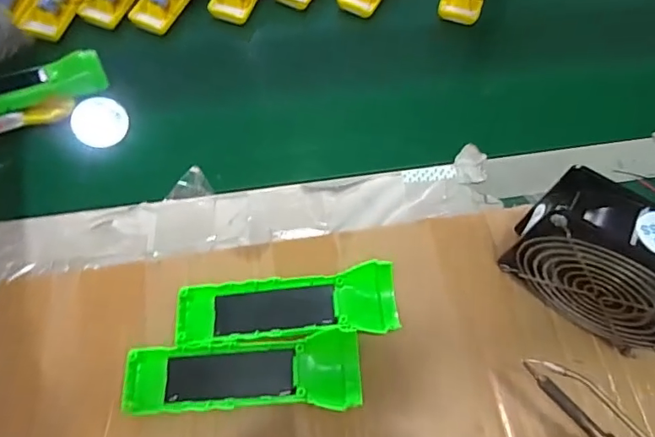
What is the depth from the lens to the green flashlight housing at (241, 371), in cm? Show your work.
Edges: (124, 376), (361, 371)
Physical span parallel to the image plane: about 16.9 cm
Span in pixels = sqrt((361 - 124)^2 + (376 - 371)^2) = 237 px
Focal length: about 490 px
Distance = focal length * physical span / span in pixels = 490 * 16.9 / 237 = 34.9 cm
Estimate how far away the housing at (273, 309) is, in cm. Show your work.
Edges: (176, 309), (396, 296)
Physical span parallel to the image plane: about 16.6 cm
Span in pixels = sqrt((396 - 176)^2 + (309 - 296)^2) = 220 px
Distance = focal length * physical span / span in pixels = 490 * 16.6 / 220 = 37.0 cm
